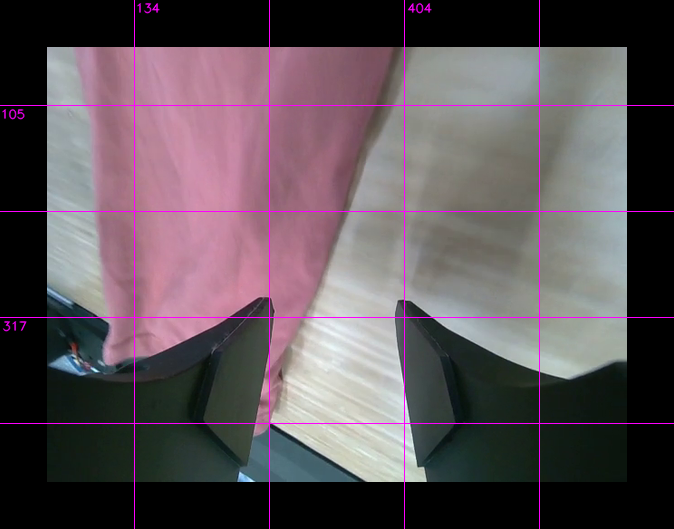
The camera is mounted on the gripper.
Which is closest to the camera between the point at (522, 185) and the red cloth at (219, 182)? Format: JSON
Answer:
{"answer": "point at (522, 185)"}
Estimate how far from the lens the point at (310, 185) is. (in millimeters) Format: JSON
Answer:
{"answer_mm": 159}
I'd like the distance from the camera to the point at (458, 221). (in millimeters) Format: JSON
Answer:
{"answer_mm": 134}
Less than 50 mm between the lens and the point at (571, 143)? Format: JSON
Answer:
{"answer": false}
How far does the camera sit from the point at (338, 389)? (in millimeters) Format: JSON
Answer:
{"answer_mm": 222}
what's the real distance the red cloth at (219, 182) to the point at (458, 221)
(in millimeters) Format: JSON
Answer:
{"answer_mm": 122}
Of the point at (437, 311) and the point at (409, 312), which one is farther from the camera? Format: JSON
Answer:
{"answer": "point at (437, 311)"}
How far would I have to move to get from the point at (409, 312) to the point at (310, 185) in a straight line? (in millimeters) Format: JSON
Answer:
{"answer_mm": 72}
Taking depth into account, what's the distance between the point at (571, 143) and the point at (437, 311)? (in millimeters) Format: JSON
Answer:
{"answer_mm": 81}
